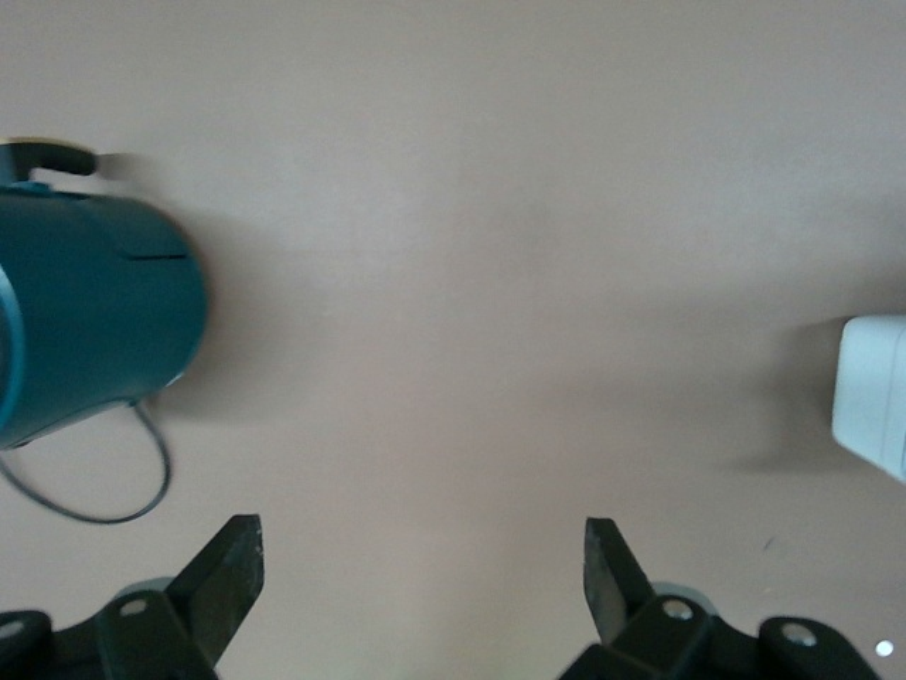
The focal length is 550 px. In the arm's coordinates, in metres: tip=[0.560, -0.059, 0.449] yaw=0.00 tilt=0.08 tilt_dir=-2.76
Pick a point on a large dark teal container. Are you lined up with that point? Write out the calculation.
Large dark teal container: pixel (102, 286)
Spot straight below the gripper: (478, 354)
Offset right in the image ≈ -0.311 m
Offset up in the image ≈ 0.082 m
Image right, in the arm's axes = (cos(yaw), sin(yaw)) = (cos(0.00), sin(0.00)) = (1.000, 0.000)
Image up, in the arm's axes = (-sin(yaw), cos(yaw)) = (0.000, 1.000)
Move = offset right × image right + offset up × image up = -0.311 × (1.000, 0.000) + 0.082 × (0.000, 1.000) = (-0.311, 0.082) m
New position = tip + move = (0.560, -0.059) + (-0.311, 0.082) = (0.249, 0.023) m
Length of the move = √((-0.311)² + 0.082²) = 0.322 m
Lined up (within 0.02 m)? 0.322 ≥ 0.02, so no
